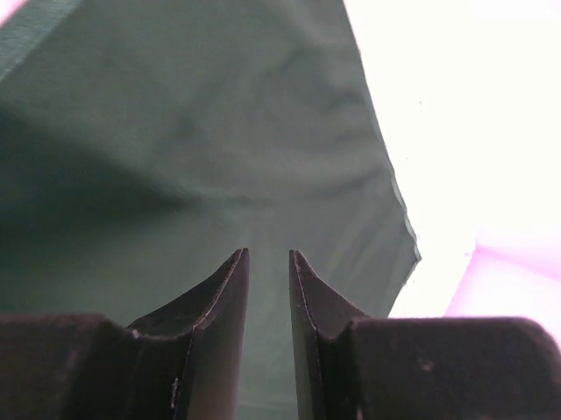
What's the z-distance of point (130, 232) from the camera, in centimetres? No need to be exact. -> ~14 cm
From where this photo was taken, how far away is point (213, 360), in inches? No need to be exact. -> ~3 in
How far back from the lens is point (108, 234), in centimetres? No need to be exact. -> ~14 cm
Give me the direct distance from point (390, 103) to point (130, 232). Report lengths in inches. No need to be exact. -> ~9 in
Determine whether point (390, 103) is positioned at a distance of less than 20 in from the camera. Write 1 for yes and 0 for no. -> 1
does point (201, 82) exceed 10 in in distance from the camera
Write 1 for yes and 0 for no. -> 0
